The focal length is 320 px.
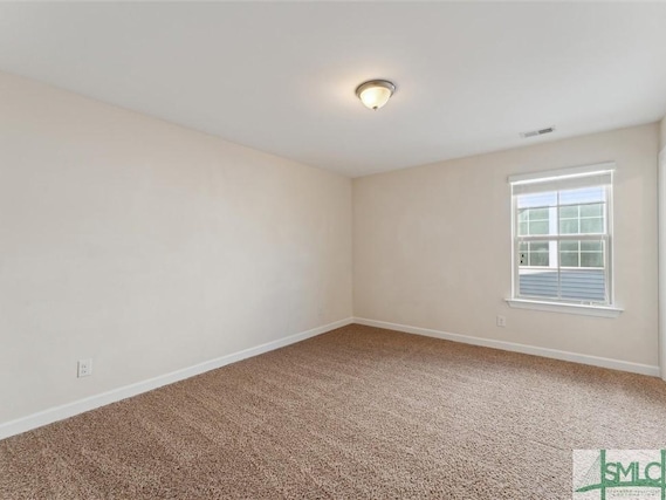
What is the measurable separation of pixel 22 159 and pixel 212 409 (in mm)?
2255

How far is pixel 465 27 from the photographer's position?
5.89ft

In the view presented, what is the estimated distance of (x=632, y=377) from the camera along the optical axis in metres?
3.19

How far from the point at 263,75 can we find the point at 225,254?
1.92 m

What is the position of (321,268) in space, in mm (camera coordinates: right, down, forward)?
(-188, 278, 4797)

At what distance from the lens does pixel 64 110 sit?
2.33 meters

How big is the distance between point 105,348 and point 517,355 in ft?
13.8

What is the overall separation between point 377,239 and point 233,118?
290cm

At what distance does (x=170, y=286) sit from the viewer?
2.99m

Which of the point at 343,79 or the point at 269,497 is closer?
the point at 269,497

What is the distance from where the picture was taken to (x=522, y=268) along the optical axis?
13.1ft

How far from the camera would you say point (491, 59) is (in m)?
2.10

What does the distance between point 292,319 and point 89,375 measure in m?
2.30

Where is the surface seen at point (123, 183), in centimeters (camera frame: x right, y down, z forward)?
(-178, -57, 266)

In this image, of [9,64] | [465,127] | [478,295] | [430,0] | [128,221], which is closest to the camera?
[430,0]

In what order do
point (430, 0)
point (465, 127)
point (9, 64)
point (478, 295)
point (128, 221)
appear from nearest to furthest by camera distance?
point (430, 0) → point (9, 64) → point (128, 221) → point (465, 127) → point (478, 295)

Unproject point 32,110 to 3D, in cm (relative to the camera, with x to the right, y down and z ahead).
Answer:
(-213, -98, 219)

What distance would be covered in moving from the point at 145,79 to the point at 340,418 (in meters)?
2.83

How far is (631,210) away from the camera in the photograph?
3328 mm

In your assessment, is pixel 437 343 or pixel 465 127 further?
pixel 437 343

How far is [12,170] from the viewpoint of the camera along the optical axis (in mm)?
2096

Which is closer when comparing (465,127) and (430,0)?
(430,0)

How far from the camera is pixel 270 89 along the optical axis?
7.97 ft
